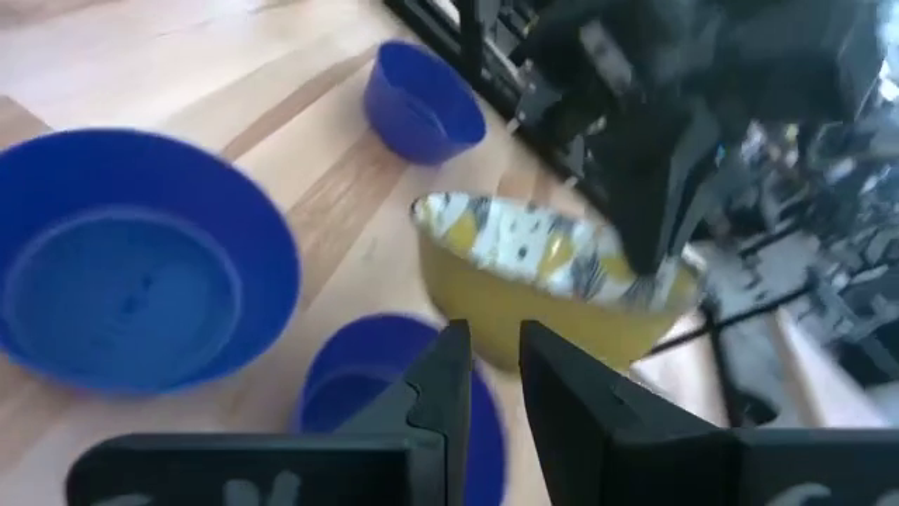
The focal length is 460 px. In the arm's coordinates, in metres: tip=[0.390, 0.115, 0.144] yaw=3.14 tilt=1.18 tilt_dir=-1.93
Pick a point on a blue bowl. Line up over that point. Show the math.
Blue bowl: at (151, 262)
Going straight down, the gripper lands at: (247, 465)
Error right in the image ≈ -0.069 m
Error up in the image ≈ 0.079 m
Image right, in the arm's axes = (cos(yaw), sin(yaw)) = (cos(3.14), sin(3.14)) = (-1.000, 0.002)
Image up, in the arm's axes = (-sin(yaw), cos(yaw)) = (-0.002, -1.000)
Move = error right * image right + error up * image up = -0.069 * (-1.000, 0.002) + 0.079 * (-0.002, -1.000) = (0.069, -0.079) m
New position = tip + move = (0.390, 0.115) + (0.069, -0.079) = (0.459, 0.036) m
Length of the move = sqrt(0.069^2 + (-0.079)^2) = 0.105 m
Lined up before moving (within 0.02 m)? 0.105 >= 0.02, so no
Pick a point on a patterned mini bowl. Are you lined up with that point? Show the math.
Patterned mini bowl: at (523, 264)
Going straight down, the gripper lands at: (247, 465)
Error right in the image ≈ 0.082 m
Error up in the image ≈ 0.094 m
Image right, in the arm's axes = (cos(yaw), sin(yaw)) = (cos(3.14), sin(3.14)) = (-1.000, 0.002)
Image up, in the arm's axes = (-sin(yaw), cos(yaw)) = (-0.002, -1.000)
Move = error right * image right + error up * image up = 0.082 * (-1.000, 0.002) + 0.094 * (-0.002, -1.000) = (-0.082, -0.094) m
New position = tip + move = (0.390, 0.115) + (-0.082, -0.094) = (0.308, 0.021) m
Length of the move = sqrt((-0.082)^2 + (-0.094)^2) = 0.125 m
Lined up (within 0.02 m)? 0.125 >= 0.02, so no
